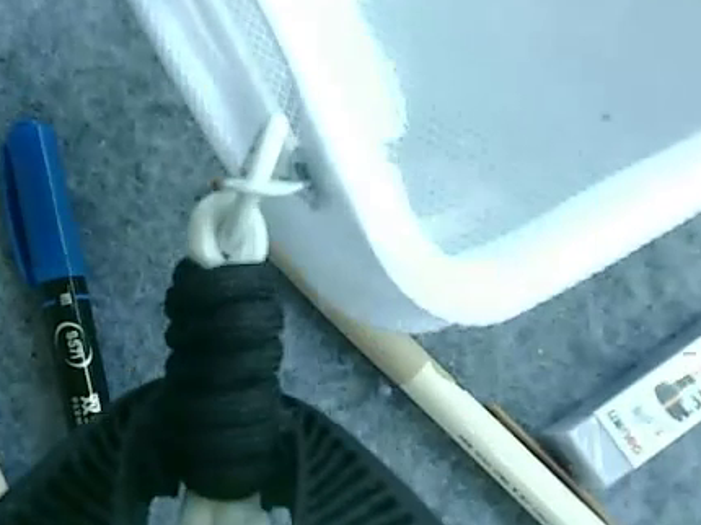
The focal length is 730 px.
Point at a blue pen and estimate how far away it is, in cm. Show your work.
Location: (41, 227)
Edge pixels: (24, 279), (83, 265)
Size in the image = √((83 - 24)² + (279 - 265)²) = 61 px
Physical size ≈ 1.5 cm
Depth = focal length · physical size / size in the image = 730 · 1.5 / 61 = 18.0 cm
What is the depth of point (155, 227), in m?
0.183
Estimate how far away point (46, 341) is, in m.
0.175
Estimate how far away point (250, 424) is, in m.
0.111
